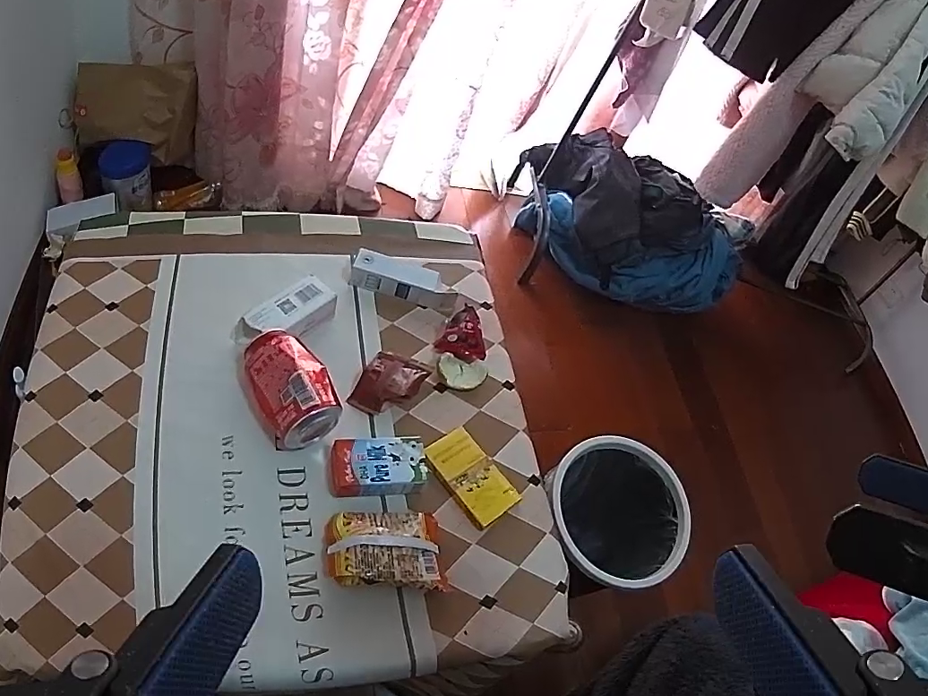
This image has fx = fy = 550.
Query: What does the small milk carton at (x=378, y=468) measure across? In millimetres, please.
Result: 53 mm.
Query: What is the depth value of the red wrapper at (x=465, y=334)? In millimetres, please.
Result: 616 mm.
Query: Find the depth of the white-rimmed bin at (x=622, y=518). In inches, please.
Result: 36.3 in.
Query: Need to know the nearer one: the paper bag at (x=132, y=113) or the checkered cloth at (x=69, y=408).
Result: The checkered cloth.
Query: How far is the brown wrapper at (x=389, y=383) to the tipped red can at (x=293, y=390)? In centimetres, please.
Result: 11.0 cm.
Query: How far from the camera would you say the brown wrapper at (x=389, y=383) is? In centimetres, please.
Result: 56.1 cm.
